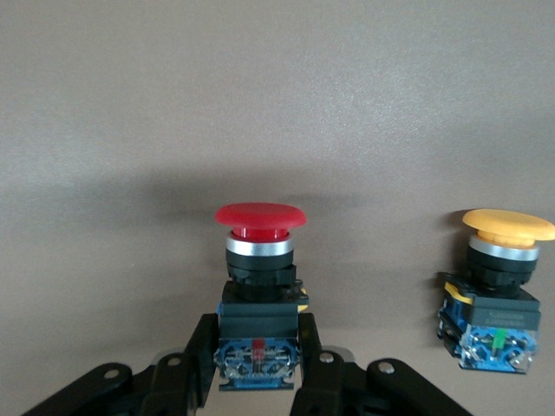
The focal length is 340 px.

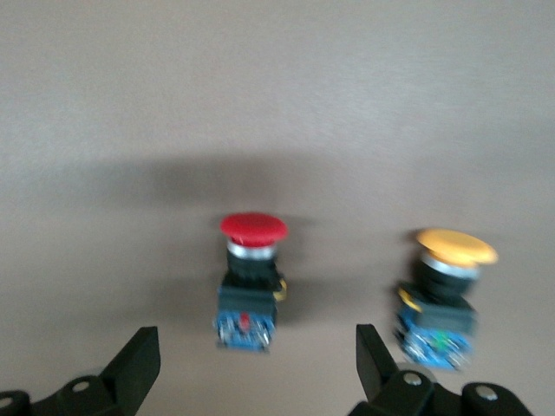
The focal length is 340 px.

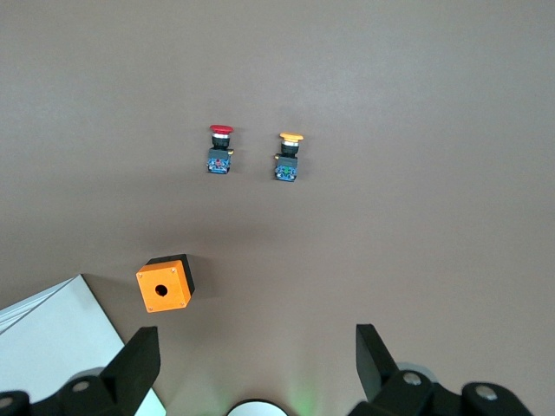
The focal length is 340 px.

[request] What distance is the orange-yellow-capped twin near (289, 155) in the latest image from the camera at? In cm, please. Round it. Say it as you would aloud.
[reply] Fifty-five centimetres.
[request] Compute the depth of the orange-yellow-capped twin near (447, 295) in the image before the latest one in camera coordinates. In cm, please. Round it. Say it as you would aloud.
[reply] Nineteen centimetres.
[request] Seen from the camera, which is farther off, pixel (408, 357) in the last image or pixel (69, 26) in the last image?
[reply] Pixel (408, 357) in the last image.
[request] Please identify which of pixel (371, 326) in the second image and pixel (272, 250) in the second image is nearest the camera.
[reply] Pixel (371, 326) in the second image.
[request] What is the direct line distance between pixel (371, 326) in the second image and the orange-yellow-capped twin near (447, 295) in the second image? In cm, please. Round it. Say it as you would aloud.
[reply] Seven centimetres.
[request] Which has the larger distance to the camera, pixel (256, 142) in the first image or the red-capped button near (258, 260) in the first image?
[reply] Pixel (256, 142) in the first image.
